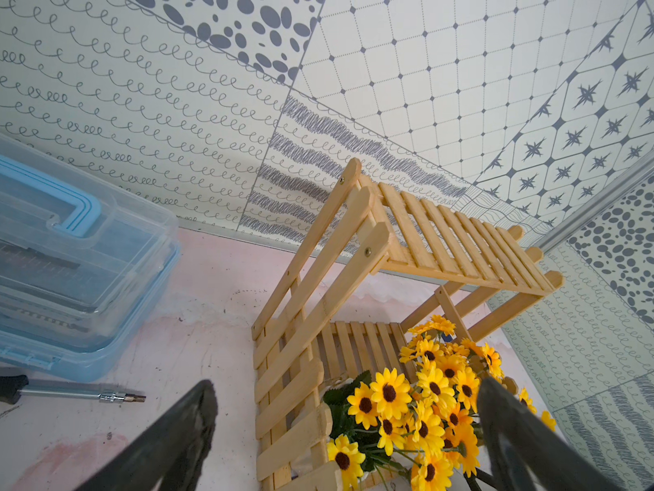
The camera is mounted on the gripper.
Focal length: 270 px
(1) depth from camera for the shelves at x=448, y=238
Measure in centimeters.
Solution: 26.5 cm
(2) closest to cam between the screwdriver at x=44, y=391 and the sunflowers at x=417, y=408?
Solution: The sunflowers
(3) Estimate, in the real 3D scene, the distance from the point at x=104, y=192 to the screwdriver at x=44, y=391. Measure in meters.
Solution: 0.184 m
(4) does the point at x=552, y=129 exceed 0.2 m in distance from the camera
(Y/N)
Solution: Y
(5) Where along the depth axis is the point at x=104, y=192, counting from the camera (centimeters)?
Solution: 30.3 cm
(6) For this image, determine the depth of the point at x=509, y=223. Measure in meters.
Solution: 0.681 m
